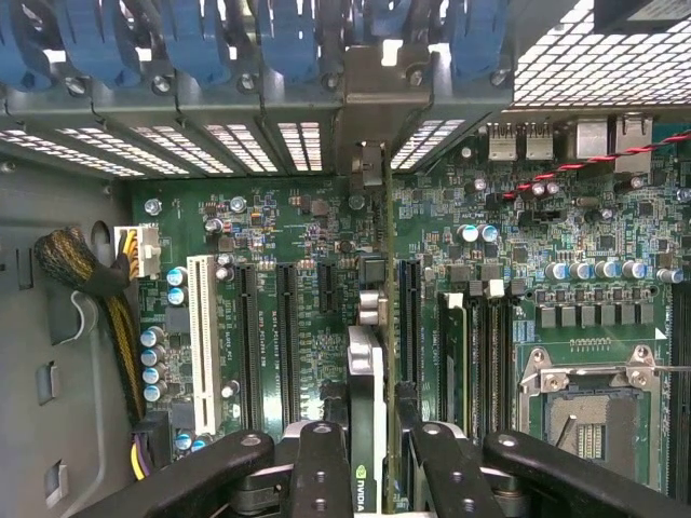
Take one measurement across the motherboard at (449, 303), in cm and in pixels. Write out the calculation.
True size ~ 27.6 cm
Edges: (140, 283), (671, 319)
Size in pixels = sqrt((671 - 140)**2 + (319 - 283)**2) = 532 px
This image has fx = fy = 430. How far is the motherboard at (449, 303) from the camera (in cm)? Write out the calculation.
Distance = focal length * true size / size in pixels = 430 * 27.6 / 532 = 22.3 cm
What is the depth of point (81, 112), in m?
0.10
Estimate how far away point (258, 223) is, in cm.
21.1
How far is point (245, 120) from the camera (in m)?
0.11
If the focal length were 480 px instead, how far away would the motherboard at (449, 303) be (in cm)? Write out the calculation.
Distance = focal length * true size / size in pixels = 480 * 27.6 / 532 = 24.9 cm
